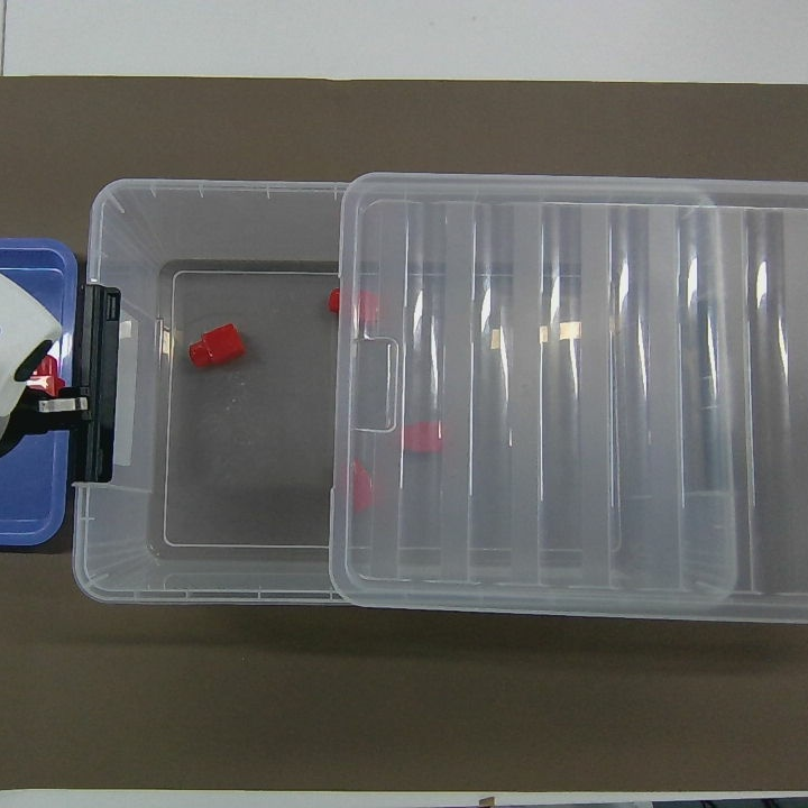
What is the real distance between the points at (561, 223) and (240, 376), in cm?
37.0
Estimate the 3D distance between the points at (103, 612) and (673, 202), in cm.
70.5
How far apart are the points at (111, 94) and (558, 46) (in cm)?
52.8
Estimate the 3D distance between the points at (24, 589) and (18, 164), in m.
0.482
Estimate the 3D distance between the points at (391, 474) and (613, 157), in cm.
49.2
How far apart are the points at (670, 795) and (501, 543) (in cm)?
39.2
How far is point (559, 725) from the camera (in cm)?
81.5
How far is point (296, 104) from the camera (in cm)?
89.4
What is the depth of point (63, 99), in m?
0.891
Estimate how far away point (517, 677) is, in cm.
82.0
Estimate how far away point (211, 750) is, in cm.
81.6
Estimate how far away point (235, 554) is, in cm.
83.9
